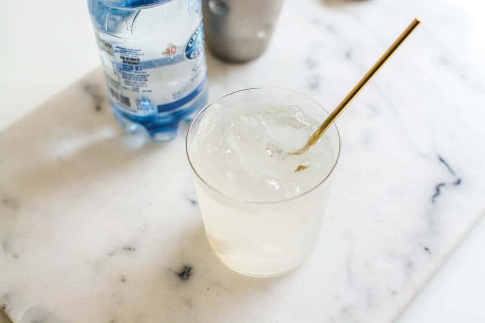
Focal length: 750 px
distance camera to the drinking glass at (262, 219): 0.406 m
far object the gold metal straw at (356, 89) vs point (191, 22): point (191, 22)
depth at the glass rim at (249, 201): 0.398 m
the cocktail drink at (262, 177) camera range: 0.415 m
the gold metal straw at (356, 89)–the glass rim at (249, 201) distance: 0.082 m
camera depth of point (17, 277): 0.467 m
